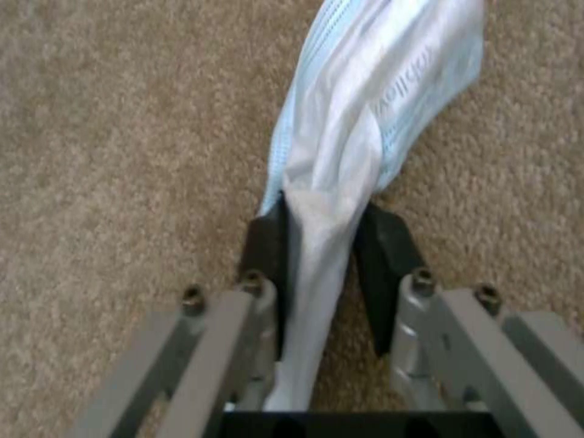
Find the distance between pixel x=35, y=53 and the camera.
The depth is 159 millimeters.

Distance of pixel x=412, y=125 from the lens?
About 110 millimeters from the camera.

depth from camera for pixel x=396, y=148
Estimated at 109 millimeters.

